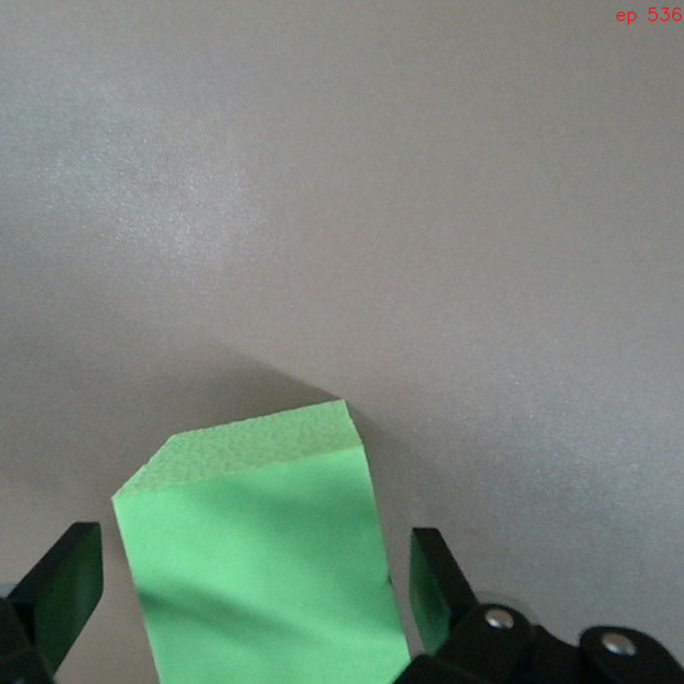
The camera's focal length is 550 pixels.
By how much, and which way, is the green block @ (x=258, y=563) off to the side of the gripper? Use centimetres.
Right by 0.3 cm.

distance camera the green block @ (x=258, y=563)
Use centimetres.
Approximately 12.8 cm.

